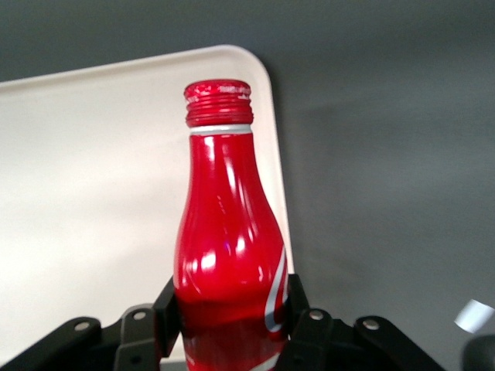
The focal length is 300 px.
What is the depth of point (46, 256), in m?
0.280
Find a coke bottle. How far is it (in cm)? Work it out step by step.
Position in the image: (226, 239)
Endpoints: (180, 225), (278, 225)
Span in pixels = 278 − 180 = 98 px
Actual span ≈ 4.3 cm
Depth = focal length × actual span ÷ span in pixels = 300 × 4.3 ÷ 98 = 13.2 cm
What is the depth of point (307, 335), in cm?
9.3
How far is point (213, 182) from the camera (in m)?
0.122
